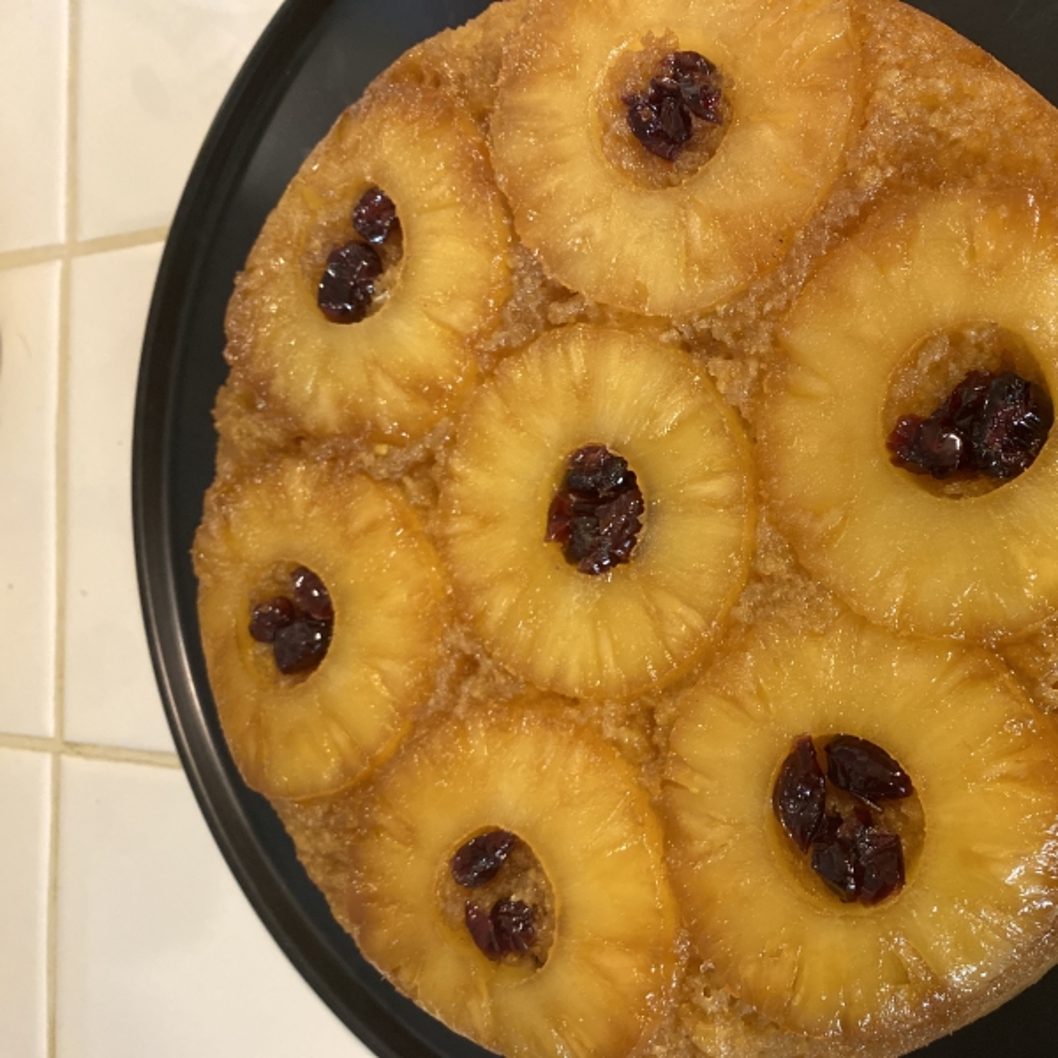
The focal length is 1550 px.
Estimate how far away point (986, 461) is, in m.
0.309
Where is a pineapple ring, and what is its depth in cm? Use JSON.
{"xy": [672, 535], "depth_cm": 33.1}
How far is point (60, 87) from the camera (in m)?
0.490
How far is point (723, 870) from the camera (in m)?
0.322
